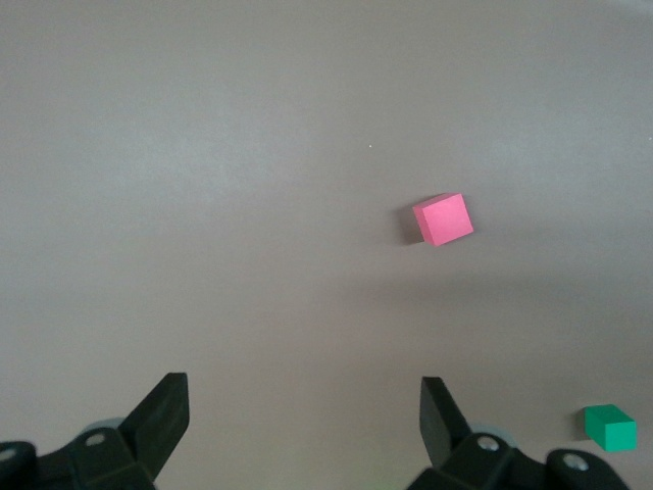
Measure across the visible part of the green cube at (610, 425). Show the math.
Physical size ≈ 7.5 cm
Opposite edges: (610, 404), (610, 451)
Size in pixels = 451 − 404 = 47 px
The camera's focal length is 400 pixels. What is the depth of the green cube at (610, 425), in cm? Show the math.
Distance = focal length × physical size / size in pixels = 400 × 7.5 / 47 = 63.8 cm
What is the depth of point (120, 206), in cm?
61.2
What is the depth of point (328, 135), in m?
0.599
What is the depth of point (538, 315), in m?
0.648
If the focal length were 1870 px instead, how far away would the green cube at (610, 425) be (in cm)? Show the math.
Distance = focal length × physical size / size in pixels = 1870 × 7.5 / 47 = 298.4 cm
